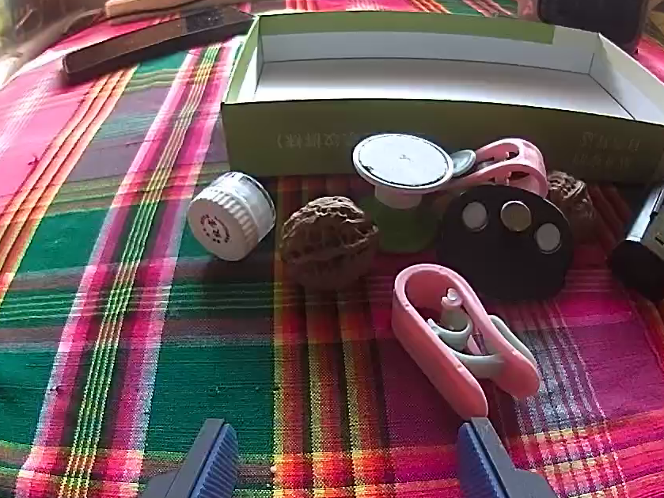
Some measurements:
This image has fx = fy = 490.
Would a block dropped immediately to the image-left of the white jar crowd the space between the white jar and the round white disc? Answer: No.
If the white jar were slid straight toward the round white disc, would it move right or left across the image? Answer: Right.
